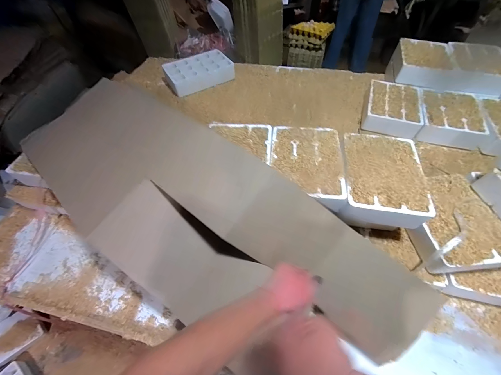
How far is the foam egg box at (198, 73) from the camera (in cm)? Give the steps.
Opposite edges: (167, 82), (232, 62)
Actual span ≈ 32.8 cm
Span in pixels = √((232 - 167)² + (82 - 62)²) = 68 px
Focal length ≈ 220 px
Depth = focal length · actual span / span in pixels = 220 · 32.8 / 68 = 106.1 cm
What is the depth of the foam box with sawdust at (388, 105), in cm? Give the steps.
Opposite edges: (363, 109), (424, 119)
Actual span ≈ 23.7 cm
Span in pixels = √((424 - 363)² + (119 - 109)²) = 62 px
Depth = focal length · actual span / span in pixels = 220 · 23.7 / 62 = 84.1 cm
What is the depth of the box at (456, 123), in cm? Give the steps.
Opposite edges: (424, 119), (488, 128)
Actual span ≈ 23.7 cm
Span in pixels = √((488 - 424)² + (128 - 119)²) = 65 px
Depth = focal length · actual span / span in pixels = 220 · 23.7 / 65 = 80.2 cm
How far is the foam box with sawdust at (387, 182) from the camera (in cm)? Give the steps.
Opposite edges: (337, 214), (435, 214)
Actual span ≈ 25.5 cm
Span in pixels = 435 - 337 = 98 px
Depth = focal length · actual span / span in pixels = 220 · 25.5 / 98 = 57.2 cm
